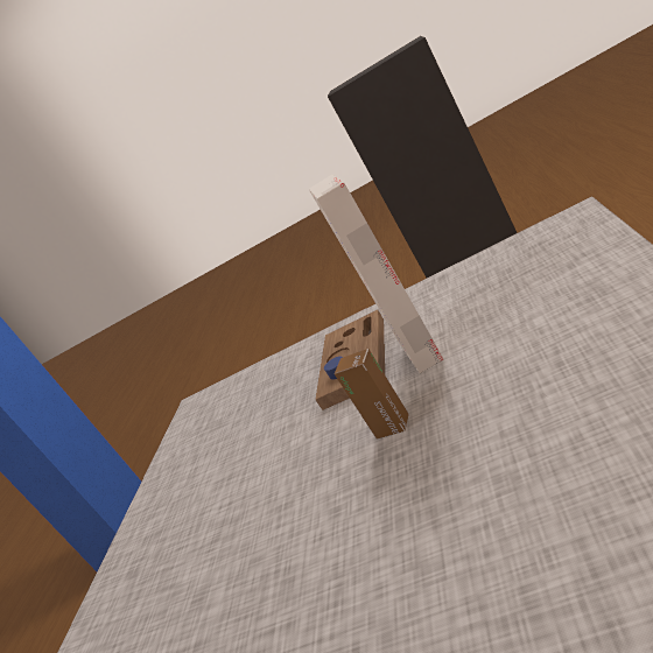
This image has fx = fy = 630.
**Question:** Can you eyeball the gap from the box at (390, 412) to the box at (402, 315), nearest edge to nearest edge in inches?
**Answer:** 2.9

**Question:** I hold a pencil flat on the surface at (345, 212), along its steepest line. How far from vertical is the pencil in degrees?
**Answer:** 0

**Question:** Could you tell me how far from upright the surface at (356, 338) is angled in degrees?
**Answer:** 86

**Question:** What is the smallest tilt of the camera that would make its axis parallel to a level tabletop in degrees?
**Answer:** 20

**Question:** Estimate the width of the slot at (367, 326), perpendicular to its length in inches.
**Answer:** 0.5

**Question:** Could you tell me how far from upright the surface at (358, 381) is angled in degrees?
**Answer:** 0

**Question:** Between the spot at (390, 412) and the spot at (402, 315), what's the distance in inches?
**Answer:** 4.7

